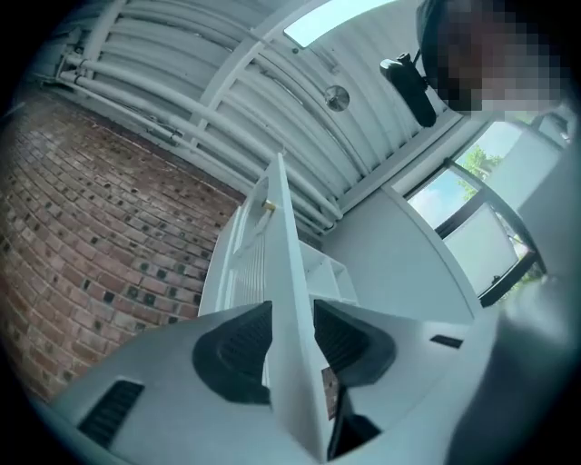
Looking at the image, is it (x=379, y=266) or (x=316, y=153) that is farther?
(x=316, y=153)

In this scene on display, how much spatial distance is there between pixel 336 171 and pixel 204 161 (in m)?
1.472

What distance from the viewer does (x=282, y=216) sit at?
0.192m

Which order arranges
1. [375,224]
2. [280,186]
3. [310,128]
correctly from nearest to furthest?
1. [280,186]
2. [310,128]
3. [375,224]

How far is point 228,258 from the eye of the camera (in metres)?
0.405

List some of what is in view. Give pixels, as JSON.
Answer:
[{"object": "door", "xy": [286, 272]}]

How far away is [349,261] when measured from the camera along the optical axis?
4.780 feet

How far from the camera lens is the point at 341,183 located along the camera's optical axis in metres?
1.705

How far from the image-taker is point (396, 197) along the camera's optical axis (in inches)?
51.51

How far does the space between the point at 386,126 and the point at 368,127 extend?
24.9cm

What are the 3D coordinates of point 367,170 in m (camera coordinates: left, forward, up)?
(-0.991, 1.565, 0.815)

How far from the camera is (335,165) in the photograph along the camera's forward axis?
151.5 centimetres

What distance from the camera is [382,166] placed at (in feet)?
4.779

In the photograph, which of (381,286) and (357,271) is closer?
(381,286)

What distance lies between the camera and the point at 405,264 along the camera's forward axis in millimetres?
1002

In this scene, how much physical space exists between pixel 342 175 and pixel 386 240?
3.138ft

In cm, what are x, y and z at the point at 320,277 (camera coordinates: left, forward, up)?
(-20.9, 92.6, -31.7)

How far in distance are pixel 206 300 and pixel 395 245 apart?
149.9 centimetres
